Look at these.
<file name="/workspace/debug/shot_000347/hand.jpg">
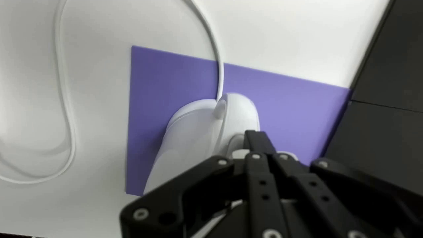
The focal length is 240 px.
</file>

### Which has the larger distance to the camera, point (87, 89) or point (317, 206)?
point (87, 89)

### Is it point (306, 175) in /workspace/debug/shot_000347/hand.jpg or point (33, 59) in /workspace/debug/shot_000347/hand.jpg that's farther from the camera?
point (33, 59) in /workspace/debug/shot_000347/hand.jpg

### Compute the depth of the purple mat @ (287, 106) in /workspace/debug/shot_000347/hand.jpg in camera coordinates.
33.5 cm

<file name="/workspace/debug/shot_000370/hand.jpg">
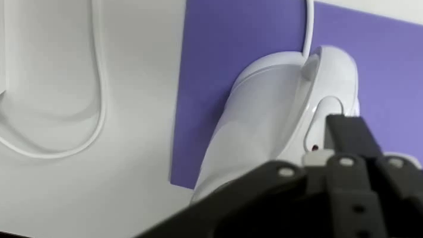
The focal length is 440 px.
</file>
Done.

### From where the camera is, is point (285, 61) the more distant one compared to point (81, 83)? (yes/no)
no

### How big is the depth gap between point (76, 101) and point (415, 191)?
41.5 cm

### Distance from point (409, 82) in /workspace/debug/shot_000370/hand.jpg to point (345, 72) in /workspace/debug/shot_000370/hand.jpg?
15.9 cm

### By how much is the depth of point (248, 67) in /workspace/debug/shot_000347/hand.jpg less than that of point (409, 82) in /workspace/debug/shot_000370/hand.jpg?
8.5 cm

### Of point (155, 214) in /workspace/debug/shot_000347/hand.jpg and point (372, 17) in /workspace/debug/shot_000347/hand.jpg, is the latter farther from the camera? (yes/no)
yes

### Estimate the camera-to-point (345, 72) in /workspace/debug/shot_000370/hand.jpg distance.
27.6 cm

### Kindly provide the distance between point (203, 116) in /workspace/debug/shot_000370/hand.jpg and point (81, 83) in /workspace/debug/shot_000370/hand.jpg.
14.0 cm

